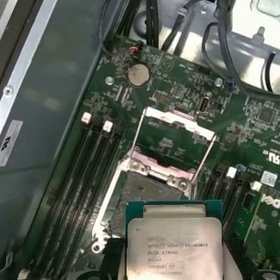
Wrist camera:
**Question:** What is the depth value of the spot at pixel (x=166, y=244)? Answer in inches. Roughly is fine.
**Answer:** Around 6 inches

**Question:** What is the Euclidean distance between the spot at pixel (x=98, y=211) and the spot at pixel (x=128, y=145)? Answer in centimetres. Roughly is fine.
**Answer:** Around 7 centimetres

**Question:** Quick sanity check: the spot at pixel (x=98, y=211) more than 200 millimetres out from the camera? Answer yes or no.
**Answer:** Yes

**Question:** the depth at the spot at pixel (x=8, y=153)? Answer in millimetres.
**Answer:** Around 217 millimetres

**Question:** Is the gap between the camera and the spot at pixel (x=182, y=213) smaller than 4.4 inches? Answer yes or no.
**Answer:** No

